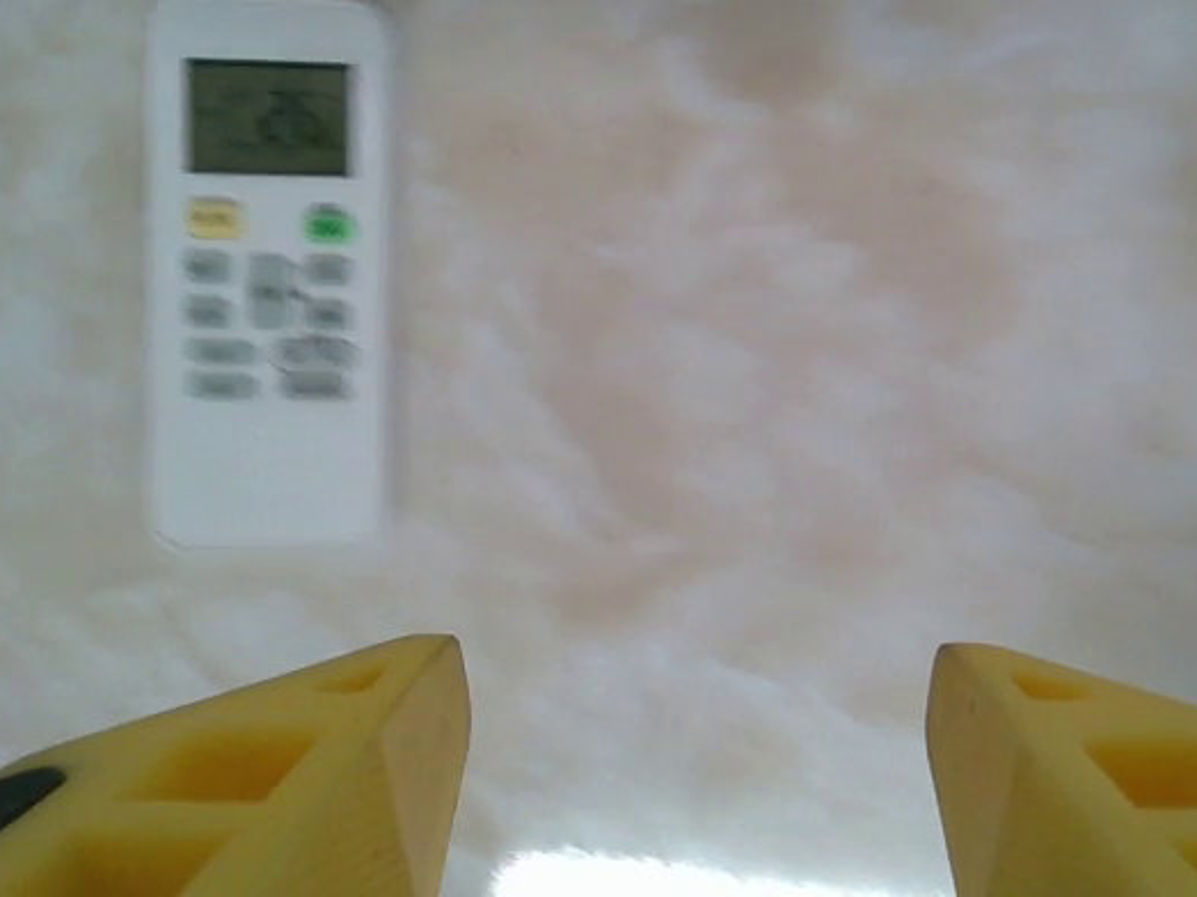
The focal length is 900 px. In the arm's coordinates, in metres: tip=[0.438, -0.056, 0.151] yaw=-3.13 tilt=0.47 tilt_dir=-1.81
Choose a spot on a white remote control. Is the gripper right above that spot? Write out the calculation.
White remote control: pixel (266, 85)
Where the gripper would land: (631, 487)
Gap right in the picture ≈ -0.086 m
Gap up in the picture ≈ 0.096 m
Picture right, in the arm's axes = (cos(yaw), sin(yaw)) = (cos(-3.13), sin(-3.13)) = (-1.000, -0.012)
Picture up, in the arm's axes = (-sin(yaw), cos(yaw)) = (0.012, -1.000)
Move = gap right × picture right + gap up × picture up = -0.086 × (-1.000, -0.012) + 0.096 × (0.012, -1.000) = (0.087, -0.095) m
New position = tip + move = (0.438, -0.056) + (0.087, -0.095) = (0.525, -0.151) m
Distance to move = √(0.087² + (-0.095)²) = 0.129 m
Lined up (within 0.02 m)? 0.129 ≥ 0.02, so no
